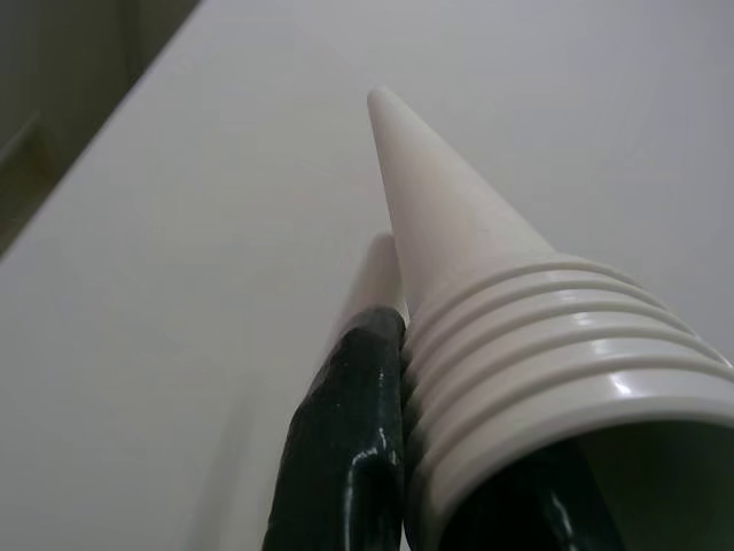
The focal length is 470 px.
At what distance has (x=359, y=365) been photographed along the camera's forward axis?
2.52 inches

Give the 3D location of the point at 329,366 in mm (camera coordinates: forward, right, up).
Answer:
(66, -5, -14)

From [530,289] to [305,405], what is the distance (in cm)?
3.4

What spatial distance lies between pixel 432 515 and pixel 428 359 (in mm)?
20

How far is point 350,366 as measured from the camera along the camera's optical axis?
6.4 centimetres

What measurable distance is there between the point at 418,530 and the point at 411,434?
0.01 meters

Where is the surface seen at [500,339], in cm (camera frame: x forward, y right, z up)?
(6.0, 1.7, -0.9)

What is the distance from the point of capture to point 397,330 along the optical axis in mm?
74

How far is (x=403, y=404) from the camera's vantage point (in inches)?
2.70

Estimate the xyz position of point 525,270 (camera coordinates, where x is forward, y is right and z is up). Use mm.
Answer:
(66, 22, 0)

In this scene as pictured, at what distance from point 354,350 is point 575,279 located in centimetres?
3.2

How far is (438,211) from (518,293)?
0.04 meters

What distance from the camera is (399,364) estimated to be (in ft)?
0.22

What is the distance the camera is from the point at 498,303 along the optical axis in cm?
6.3

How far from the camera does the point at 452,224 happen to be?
91 millimetres

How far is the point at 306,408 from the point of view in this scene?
0.208ft

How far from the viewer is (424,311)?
72 mm
